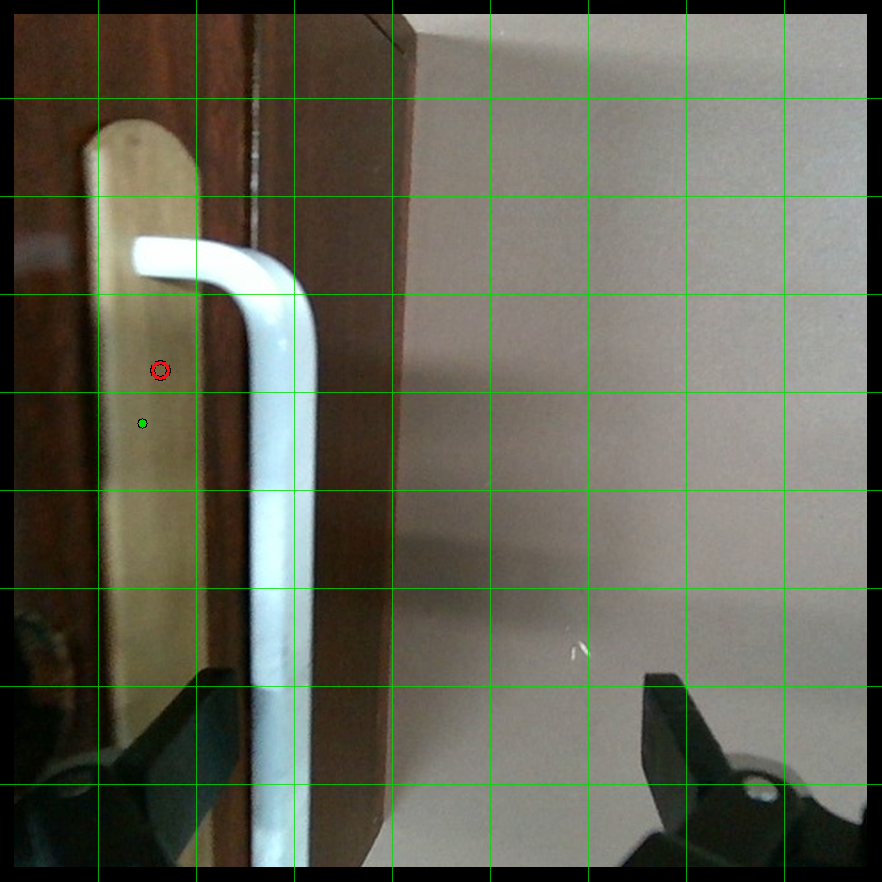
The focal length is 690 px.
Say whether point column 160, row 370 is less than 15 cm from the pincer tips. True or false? true
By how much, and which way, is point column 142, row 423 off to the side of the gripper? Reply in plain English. It's 5.8 cm to the left.
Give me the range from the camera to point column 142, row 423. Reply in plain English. About 13.7 cm.
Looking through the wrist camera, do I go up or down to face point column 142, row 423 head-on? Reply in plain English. Camera frame says up.
